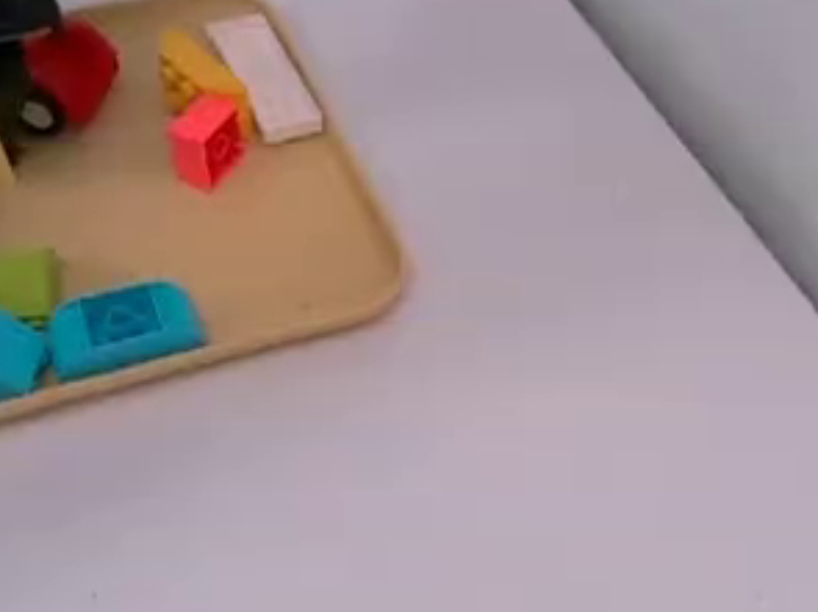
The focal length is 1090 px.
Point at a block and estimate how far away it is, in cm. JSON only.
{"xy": [203, 134], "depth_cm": 51.8}
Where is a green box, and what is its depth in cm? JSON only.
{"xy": [18, 278], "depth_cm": 46.7}
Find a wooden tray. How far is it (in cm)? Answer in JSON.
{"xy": [289, 256], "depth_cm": 51.7}
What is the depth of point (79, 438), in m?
0.451
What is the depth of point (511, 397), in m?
0.480
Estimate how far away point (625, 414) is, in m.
0.480
